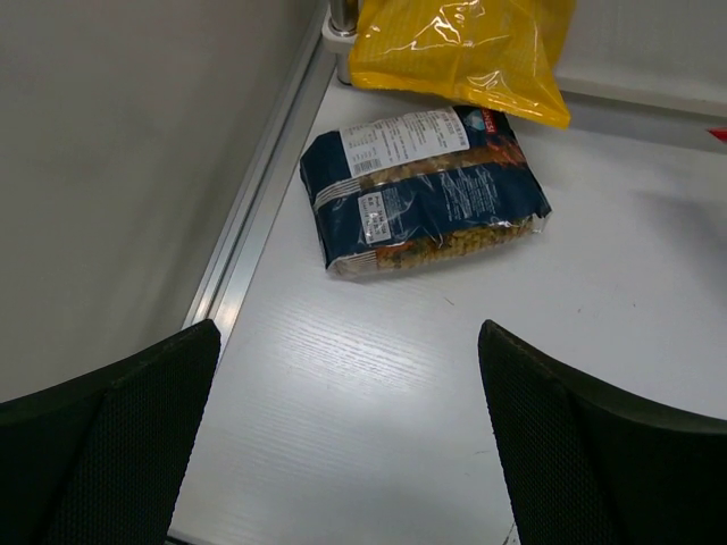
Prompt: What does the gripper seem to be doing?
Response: Reaching to pick up a package

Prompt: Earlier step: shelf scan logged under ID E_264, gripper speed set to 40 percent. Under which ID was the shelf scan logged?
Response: E_264

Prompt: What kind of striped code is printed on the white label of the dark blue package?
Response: Barcode

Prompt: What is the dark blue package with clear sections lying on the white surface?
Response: A bag of pasta

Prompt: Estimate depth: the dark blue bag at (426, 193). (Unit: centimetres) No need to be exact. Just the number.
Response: 35

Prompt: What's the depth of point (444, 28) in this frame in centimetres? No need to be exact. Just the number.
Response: 33

